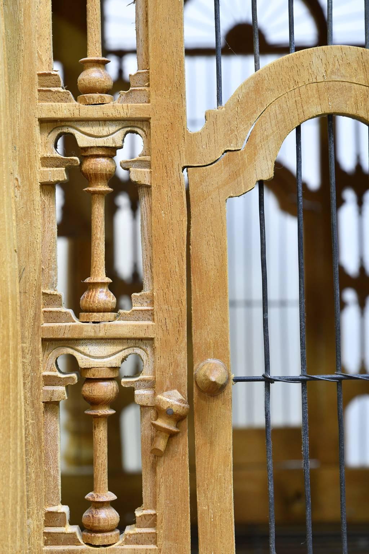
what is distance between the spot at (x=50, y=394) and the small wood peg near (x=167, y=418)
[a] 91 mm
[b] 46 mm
[b] 46 mm

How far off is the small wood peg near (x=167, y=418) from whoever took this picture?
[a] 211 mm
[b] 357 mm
[b] 357 mm

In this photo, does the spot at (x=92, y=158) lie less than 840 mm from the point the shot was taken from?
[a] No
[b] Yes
[b] Yes

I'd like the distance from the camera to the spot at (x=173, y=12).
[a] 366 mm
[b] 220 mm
[a] 366 mm

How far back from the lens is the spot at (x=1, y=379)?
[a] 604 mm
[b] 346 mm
[b] 346 mm

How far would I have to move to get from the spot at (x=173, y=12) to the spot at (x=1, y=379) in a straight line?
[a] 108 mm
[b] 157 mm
[b] 157 mm

